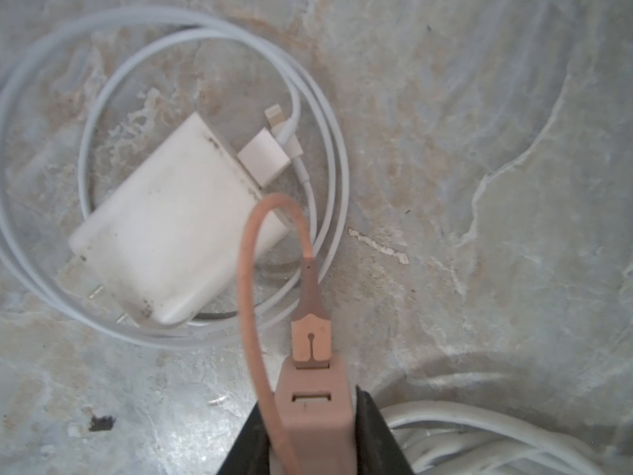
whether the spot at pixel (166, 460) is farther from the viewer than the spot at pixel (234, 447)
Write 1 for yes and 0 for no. 1
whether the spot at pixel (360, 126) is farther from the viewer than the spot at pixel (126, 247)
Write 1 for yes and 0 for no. 1
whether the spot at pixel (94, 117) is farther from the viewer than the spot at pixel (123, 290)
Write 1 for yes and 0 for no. 1
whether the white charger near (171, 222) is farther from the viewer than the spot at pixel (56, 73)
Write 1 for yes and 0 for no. 0
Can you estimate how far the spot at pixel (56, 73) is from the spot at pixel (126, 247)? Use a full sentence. Taking depth into account, the spot at pixel (126, 247) and the spot at pixel (56, 73) are 7.9cm apart.
